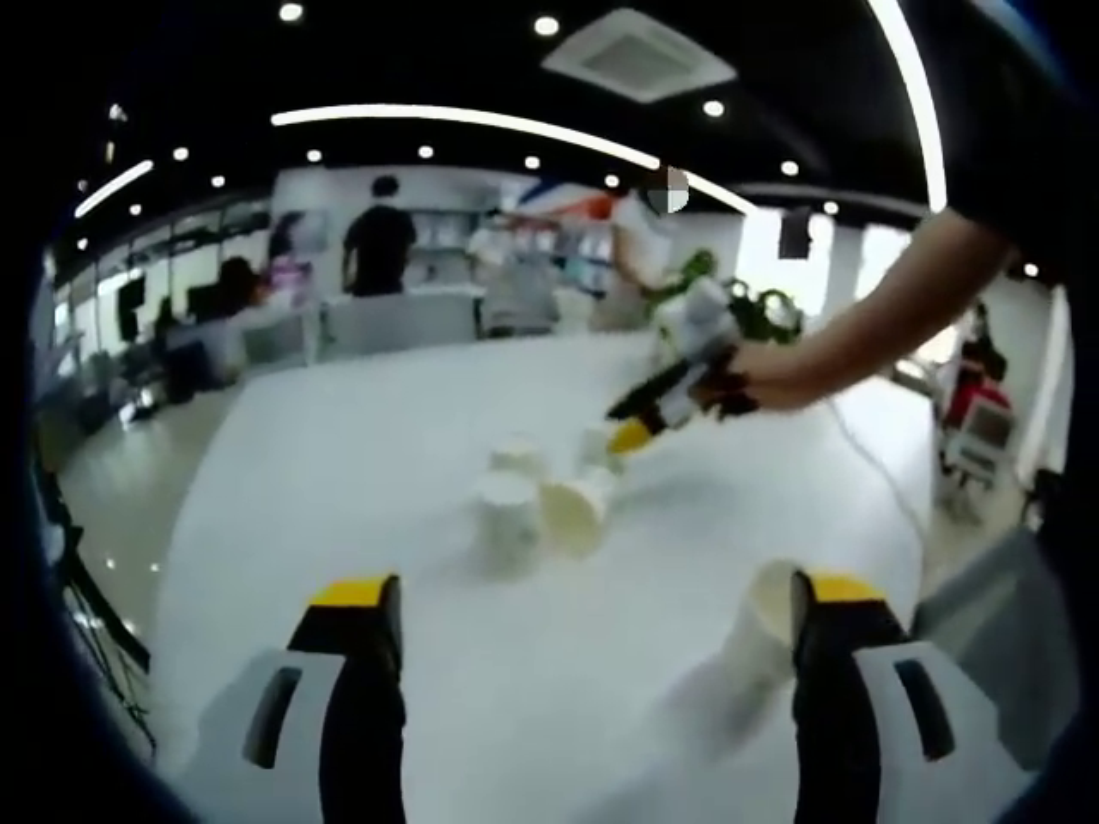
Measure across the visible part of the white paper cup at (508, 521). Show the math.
True size: about 5.1 cm
Edge pixels: (478, 521), (540, 521)
Size in the image = 540 - 478 = 62 px
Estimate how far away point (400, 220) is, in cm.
185.3
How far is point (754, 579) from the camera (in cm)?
19.8
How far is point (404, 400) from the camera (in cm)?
63.6
